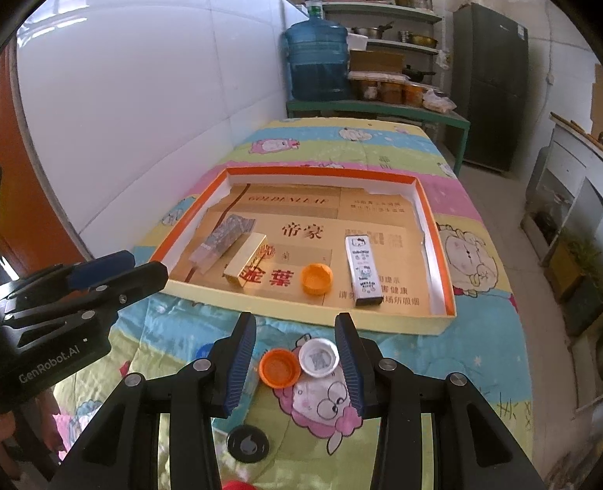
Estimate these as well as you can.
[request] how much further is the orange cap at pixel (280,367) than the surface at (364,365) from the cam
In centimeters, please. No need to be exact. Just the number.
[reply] 8
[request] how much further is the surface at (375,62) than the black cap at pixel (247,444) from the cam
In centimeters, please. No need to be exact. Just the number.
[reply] 70
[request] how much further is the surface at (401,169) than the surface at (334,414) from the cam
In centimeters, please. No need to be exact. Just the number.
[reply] 26
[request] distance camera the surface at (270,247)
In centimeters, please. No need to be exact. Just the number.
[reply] 26
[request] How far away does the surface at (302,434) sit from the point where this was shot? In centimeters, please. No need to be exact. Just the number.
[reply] 13
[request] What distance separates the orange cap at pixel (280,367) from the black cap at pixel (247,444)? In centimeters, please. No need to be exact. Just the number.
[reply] 6
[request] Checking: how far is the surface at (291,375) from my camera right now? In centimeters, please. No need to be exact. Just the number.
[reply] 16
